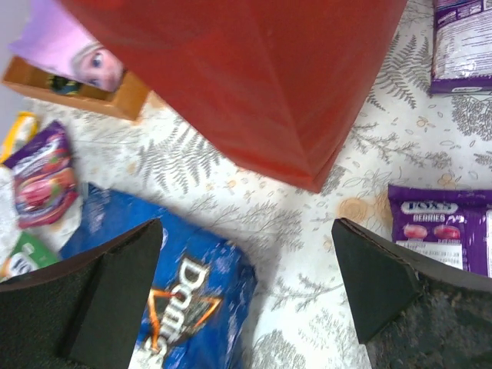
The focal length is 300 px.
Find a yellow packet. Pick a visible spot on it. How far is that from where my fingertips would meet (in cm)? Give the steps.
Where the fingertips would meet: at (247, 225), depth ~ 14.9 cm
Yellow packet: at (24, 128), depth ~ 55.6 cm
Forward = object depth - fingertip depth = 55.6 - 14.9 = 40.7 cm
Right of the fingertips ~ -41.8 cm
Down from the fingertips ~ -12.9 cm
Distance = sqrt(forward**2 + right**2 + down**2) = sqrt(40.7**2 + (-41.8)**2 + (-12.9)**2) = 59.8 cm
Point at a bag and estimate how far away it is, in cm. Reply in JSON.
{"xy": [204, 284], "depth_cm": 31.2}
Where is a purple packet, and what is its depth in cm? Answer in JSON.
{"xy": [44, 184], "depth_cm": 47.9}
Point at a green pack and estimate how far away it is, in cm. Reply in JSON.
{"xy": [29, 255], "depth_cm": 45.8}
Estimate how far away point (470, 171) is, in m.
0.280
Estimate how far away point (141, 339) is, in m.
0.320
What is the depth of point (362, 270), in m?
0.112
